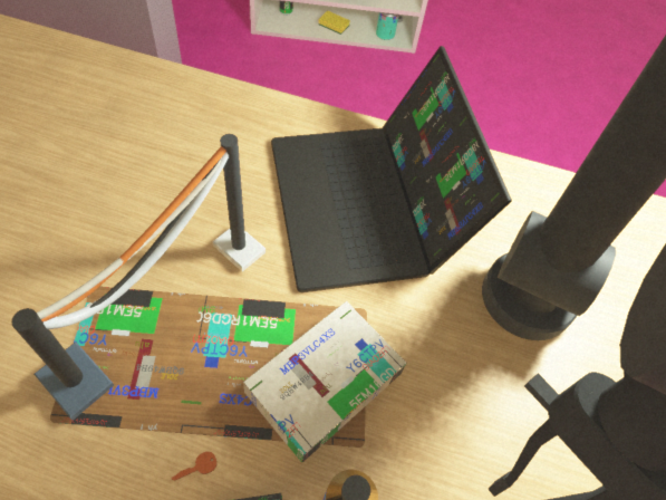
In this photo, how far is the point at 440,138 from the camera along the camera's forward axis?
0.915 metres

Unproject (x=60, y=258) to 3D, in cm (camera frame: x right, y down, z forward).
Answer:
(-41.8, 1.3, 88.8)

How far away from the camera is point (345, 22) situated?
220.3cm

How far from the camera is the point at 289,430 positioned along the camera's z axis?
0.738 m

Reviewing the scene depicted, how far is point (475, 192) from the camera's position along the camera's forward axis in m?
0.832

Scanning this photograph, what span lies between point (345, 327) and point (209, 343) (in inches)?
7.71

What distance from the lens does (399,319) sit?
0.881 meters

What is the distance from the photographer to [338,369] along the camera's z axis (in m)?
0.785

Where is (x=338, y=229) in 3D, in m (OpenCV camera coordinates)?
(0.009, -0.034, 0.944)

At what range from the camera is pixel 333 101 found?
6.675 ft

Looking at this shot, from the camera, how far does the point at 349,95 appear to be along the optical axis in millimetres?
2056

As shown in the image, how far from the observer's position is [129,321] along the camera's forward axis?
0.841 meters

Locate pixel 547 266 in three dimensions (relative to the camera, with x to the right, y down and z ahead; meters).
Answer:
(0.281, 0.021, 0.778)

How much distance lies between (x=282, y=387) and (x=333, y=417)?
0.075 metres

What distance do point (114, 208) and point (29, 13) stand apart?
1.049 meters

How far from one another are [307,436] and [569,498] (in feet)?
1.190
